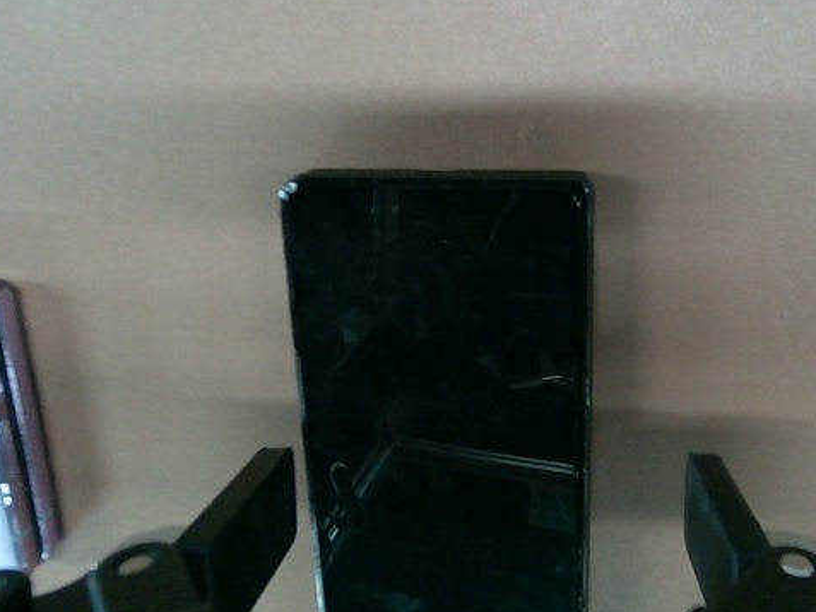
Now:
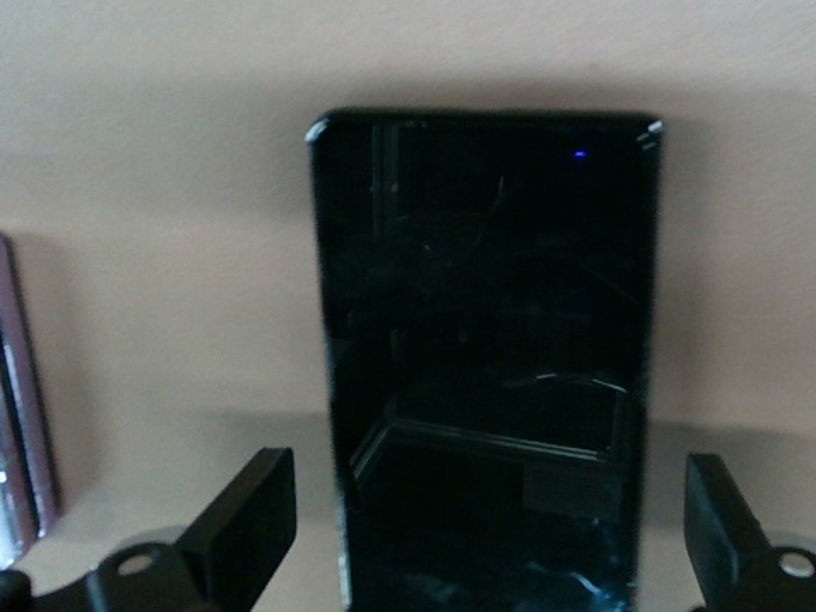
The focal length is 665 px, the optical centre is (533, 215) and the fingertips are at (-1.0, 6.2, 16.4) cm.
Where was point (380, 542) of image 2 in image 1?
[351, 562]
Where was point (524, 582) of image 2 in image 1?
[485, 595]
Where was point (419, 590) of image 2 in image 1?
[387, 606]
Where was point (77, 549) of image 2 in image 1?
[77, 568]
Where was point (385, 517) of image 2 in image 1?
[357, 535]
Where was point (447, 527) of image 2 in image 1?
[413, 544]
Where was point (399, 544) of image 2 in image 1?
[368, 563]
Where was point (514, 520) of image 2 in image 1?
[475, 535]
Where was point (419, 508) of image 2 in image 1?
[388, 526]
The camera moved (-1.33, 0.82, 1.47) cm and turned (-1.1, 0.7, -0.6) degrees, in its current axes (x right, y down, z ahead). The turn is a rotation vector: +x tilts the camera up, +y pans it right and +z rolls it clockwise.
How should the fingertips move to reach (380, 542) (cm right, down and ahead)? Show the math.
In image 1: (351, 562)
Lens distortion: small
Without the rotation = (351, 562) rotated by (1.1, -0.7, 0.6) degrees = (341, 545)
Disparity in x = 341 − 380 = -39 px
Pixels from centre = 341 − 533 = -192 px
Depth = (focal length × move right − pixels from centre × move ahead) ÷ disparity = (665 × (-1.33) − (-192) × 1.47) ÷ (-39) = (-884.45 − (-282.24)) ÷ (-39) = -602.21 ÷ (-39) = 15.4 cm
Right of the camera = (x − centre x) × depth ÷ focal length = (380 − 533) × 15.4 ÷ 665 = -3.5 cm
Down from the camera = (y − centre y) × depth ÷ focal length = (542 − 215) × 15.4 ÷ 665 = 7.6 cm
From the fingertips = (right, down, depth) − fingertips = (-3.5, 7.6, 15.4) − (-1.0, 6.2, 16.4) = (-2.5, 1.4, -1.0) cm
Between the fingers? maybe
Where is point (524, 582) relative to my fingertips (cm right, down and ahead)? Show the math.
In image 1: (485, 595)
Lens distortion: small
Without the rotation = (485, 595) rotated by (1.1, -0.7, 0.6) degrees = (474, 578)
Disparity in x = 474 − 524 = -50 px
Pixels from centre = 474 − 533 = -59 px
Depth = (focal length × move right − pixels from centre × move ahead) ÷ disparity = (665 × (-1.33) − (-59) × 1.47) ÷ (-50) = (-884.45 − (-86.73)) ÷ (-50) = -797.72 ÷ (-50) = 16.0 cm
Right of the camera = (x − centre x) × depth ÷ focal length = (524 − 533) × 16.0 ÷ 665 = -0.2 cm
Down from the camera = (y − centre y) × depth ÷ focal length = (582 − 215) × 16.0 ÷ 665 = 8.8 cm
From the fingertips = (right, down, depth) − fingertips = (-0.2, 8.8, 16.0) − (-1.0, 6.2, 16.4) = (0.8, 2.6, -0.4) cm
Between the fingers? no
